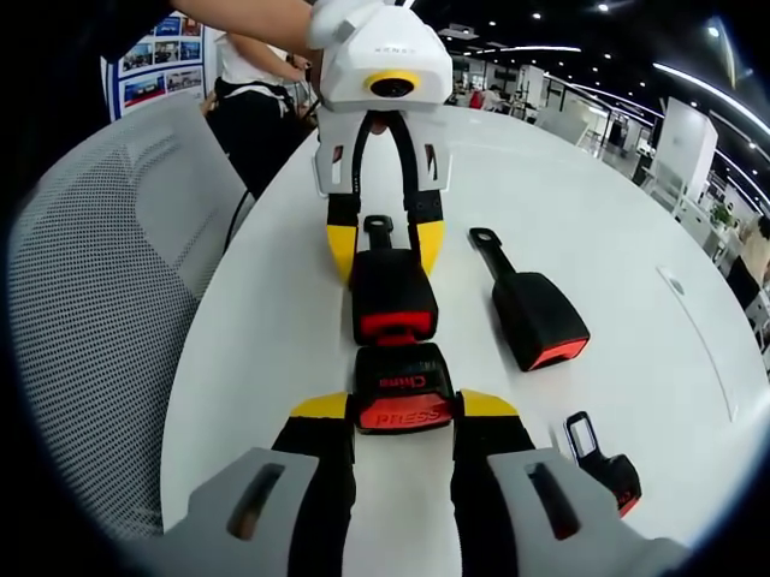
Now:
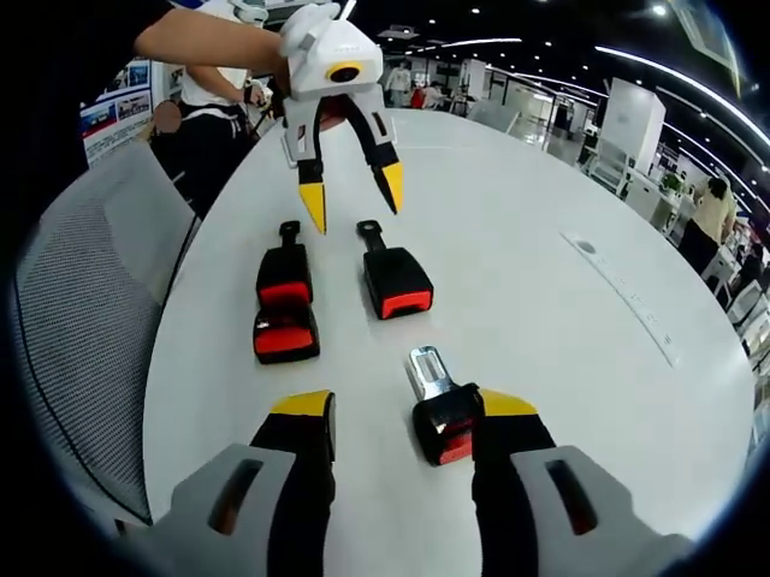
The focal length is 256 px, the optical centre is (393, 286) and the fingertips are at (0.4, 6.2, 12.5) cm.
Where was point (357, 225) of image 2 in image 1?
[471, 231]
